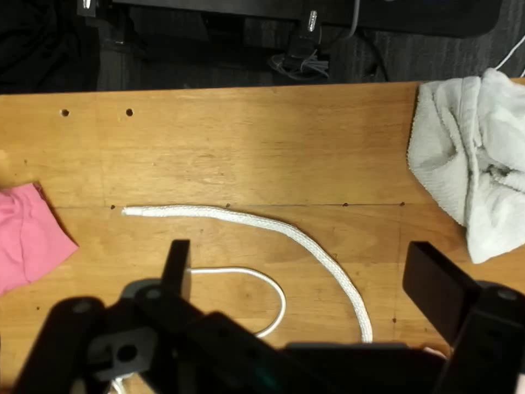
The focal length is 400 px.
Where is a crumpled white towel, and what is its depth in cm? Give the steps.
Position in the image: (495, 159)
Edge pixels: (489, 69), (489, 259)
Size in pixels = 259 - 69 = 190 px
Physical size ≈ 21.1 cm
Distance from the camera = focal length · physical size / size in pixels = 400 · 21.1 / 190 = 44.4 cm
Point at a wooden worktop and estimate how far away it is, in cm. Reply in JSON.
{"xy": [255, 148], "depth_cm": 48.9}
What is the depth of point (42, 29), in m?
1.371
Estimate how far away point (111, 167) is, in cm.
50.5
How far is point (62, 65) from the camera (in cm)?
140.4
